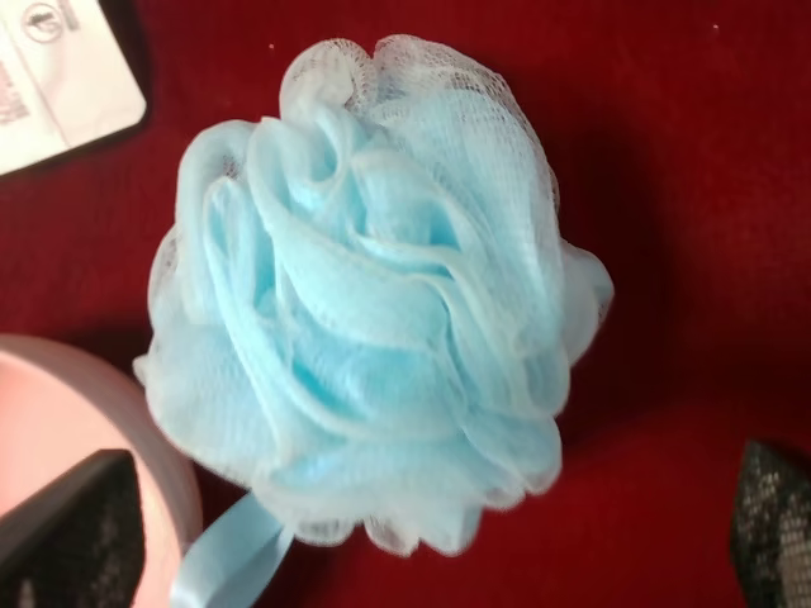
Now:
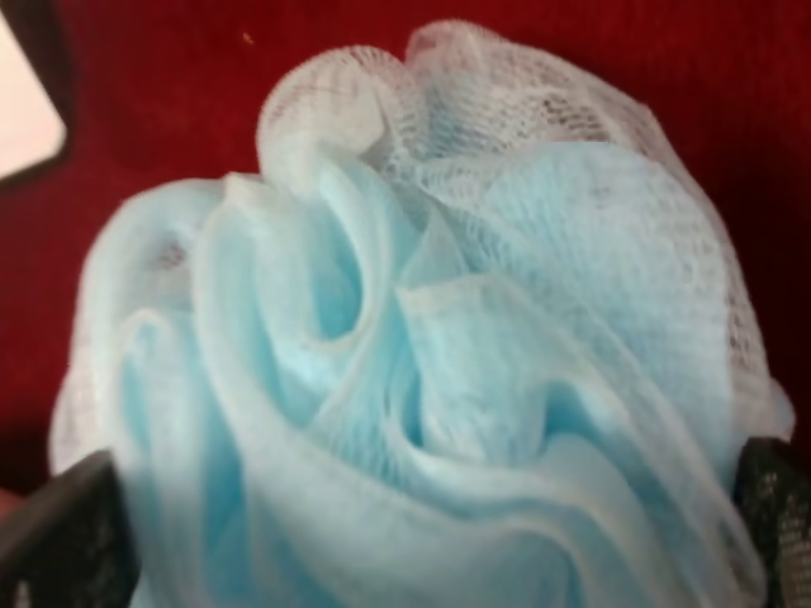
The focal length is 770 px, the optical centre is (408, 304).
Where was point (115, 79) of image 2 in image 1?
[182, 71]
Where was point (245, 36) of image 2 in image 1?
[270, 45]
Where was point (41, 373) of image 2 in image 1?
[119, 277]
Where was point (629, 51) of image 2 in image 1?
[521, 58]
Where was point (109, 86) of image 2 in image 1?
[177, 76]
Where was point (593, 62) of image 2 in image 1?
[498, 65]
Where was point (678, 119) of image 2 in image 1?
[553, 103]
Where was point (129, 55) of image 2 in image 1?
[192, 55]
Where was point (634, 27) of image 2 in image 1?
[524, 42]
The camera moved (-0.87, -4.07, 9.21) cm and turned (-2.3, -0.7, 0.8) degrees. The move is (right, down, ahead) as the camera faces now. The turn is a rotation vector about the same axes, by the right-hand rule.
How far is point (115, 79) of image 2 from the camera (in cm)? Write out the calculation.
Match in image 1: (182, 71)
Lens distortion: small
Corrected for the turn = (182, 71) rotated by (2.3, 0.7, -0.8) degrees = (186, 41)
Shift in x = 186 − 115 = 71 px
Pixels from centre = 186 − 408 = -222 px
Depth = (focal length × move right − pixels from centre × move ahead) / shift = (770 × (-0.87) − (-222) × 9.21) / 71 = (-669.9 − (-2044.62)) / 71 = 1374.72 / 71 = 19.4 cm
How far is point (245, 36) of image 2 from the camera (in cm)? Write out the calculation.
Match in image 1: (270, 45)
Lens distortion: small
Corrected for the turn = (270, 45) rotated by (2.3, 0.7, -0.8) degrees = (274, 13)
Shift in x = 274 − 245 = 29 px
Pixels from centre = 274 − 408 = -134 px
Depth = (focal length × move right − pixels from centre × move ahead) / shift = (770 × (-0.87) − (-134) × 9.21) / 29 = (-669.9 − (-1234.14)) / 29 = 564.24 / 29 = 19.5 cm
